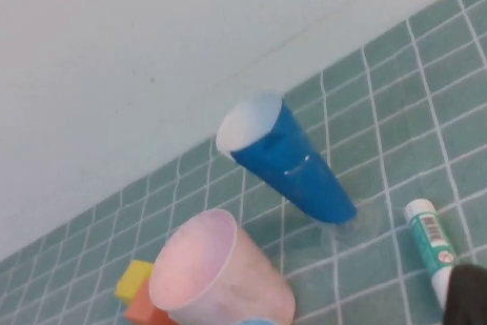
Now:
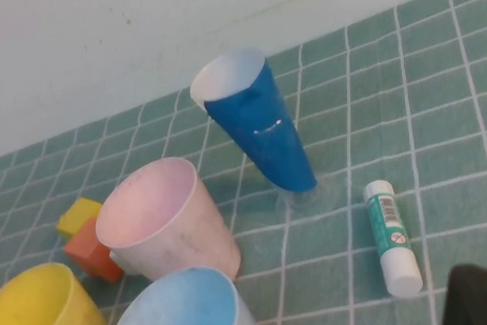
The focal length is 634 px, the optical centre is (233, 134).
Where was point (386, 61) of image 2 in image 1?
[407, 75]
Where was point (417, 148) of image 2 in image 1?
[450, 160]
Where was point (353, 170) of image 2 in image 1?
[391, 192]
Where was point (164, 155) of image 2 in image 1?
[207, 203]
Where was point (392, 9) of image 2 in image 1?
[405, 22]
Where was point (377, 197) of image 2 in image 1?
[418, 217]
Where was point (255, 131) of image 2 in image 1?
[285, 172]
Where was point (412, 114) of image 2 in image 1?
[441, 124]
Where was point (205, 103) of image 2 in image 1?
[232, 153]
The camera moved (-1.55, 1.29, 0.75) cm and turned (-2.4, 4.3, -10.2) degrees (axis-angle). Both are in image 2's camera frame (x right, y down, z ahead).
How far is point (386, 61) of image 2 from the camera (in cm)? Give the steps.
Same point in image 1: (407, 75)
Lens distortion: small
Corrected for the turn = (407, 75) rotated by (2.4, -4.3, 10.2) degrees = (367, 77)
Disparity in x = 367 − 386 = -19 px
Pixels from centre = 367 − 233 = 134 px
Depth = (focal length × move right − pixels from centre × move ahead) ÷ disparity = (634 × (-1.55) − 134 × 0.75) ÷ (-19) = (-982.7 − 100.5) ÷ (-19) = -1083.2 ÷ (-19) = 57.0 cm
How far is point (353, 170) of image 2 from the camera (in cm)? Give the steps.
Same point in image 1: (391, 192)
Lens distortion: small
Corrected for the turn = (391, 192) rotated by (2.4, -4.3, 10.2) degrees = (331, 187)
Disparity in x = 331 − 353 = -22 px
Pixels from centre = 331 − 233 = 98 px
Depth = (focal length × move right − pixels from centre × move ahead) ÷ disparity = (634 × (-1.55) − 98 × 0.75) ÷ (-22) = (-982.7 − 73.5) ÷ (-22) = -1056.2 ÷ (-22) = 48.0 cm
